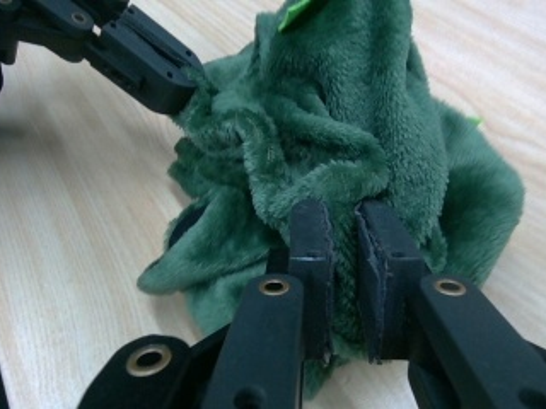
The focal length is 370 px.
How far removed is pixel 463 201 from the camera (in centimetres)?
10.2

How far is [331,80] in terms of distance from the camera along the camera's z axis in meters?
0.106

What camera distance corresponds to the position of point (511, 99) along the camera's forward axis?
198mm

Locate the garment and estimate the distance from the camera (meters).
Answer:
[330,145], 0.099 meters

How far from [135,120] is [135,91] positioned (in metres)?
0.083

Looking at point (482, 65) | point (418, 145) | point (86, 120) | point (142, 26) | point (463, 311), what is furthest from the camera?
point (86, 120)

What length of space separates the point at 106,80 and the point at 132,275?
0.533ft

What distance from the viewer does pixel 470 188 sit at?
0.328ft

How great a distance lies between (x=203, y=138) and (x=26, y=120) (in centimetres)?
18.5

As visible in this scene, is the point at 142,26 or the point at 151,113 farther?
the point at 151,113

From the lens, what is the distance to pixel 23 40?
0.142m

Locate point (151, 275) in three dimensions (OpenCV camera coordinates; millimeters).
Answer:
(-45, 27, 144)

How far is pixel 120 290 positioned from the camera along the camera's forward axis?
0.573ft

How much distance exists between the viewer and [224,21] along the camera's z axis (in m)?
0.293

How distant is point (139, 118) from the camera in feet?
0.799

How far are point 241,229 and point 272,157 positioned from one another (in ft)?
0.096

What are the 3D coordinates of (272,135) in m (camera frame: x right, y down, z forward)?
(0.000, -0.020, 0.110)

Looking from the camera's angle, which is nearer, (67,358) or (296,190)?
(296,190)
